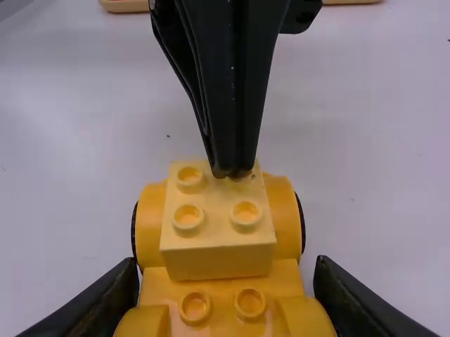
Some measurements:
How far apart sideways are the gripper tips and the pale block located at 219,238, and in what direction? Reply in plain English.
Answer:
From here, 0.1 inches to the left.
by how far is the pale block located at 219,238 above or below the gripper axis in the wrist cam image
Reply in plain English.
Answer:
1.0 inches up.
